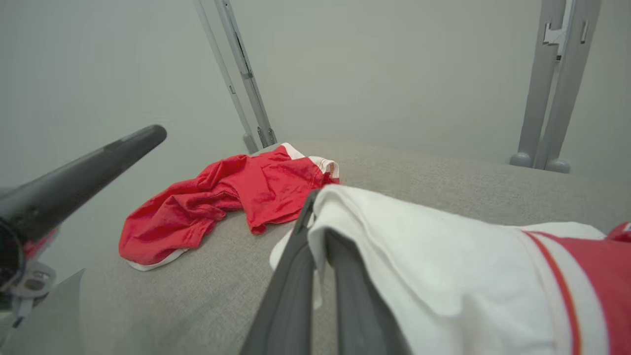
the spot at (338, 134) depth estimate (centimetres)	90.8
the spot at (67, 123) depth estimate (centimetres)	69.7
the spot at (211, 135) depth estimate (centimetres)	101.6
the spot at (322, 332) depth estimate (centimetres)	18.9
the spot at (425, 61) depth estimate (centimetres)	59.2
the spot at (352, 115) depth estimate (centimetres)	82.6
